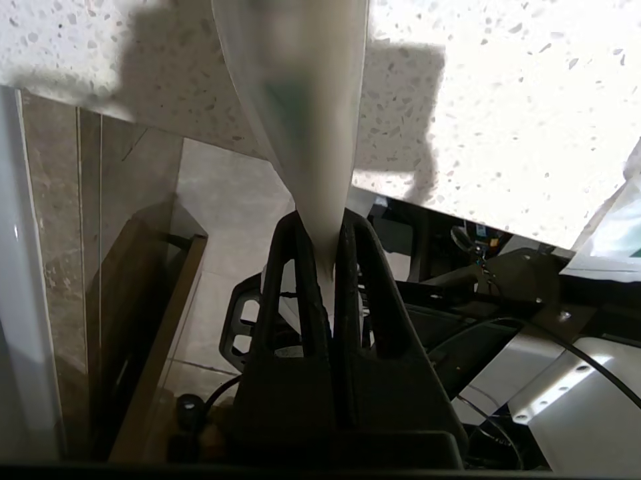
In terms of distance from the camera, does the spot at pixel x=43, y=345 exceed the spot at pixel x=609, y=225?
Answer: Yep
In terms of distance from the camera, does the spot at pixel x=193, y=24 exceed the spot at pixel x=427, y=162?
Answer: Nope
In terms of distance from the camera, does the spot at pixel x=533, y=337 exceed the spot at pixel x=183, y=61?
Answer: Yep
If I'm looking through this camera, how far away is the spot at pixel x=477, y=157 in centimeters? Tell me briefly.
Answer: That's 20 cm.
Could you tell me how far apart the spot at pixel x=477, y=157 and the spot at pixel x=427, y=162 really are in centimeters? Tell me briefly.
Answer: Approximately 2 cm.
